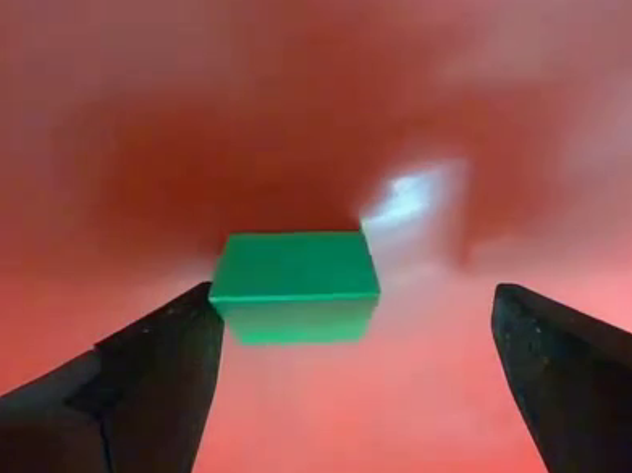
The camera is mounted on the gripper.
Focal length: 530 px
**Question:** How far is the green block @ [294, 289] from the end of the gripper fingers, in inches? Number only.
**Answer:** 0.7

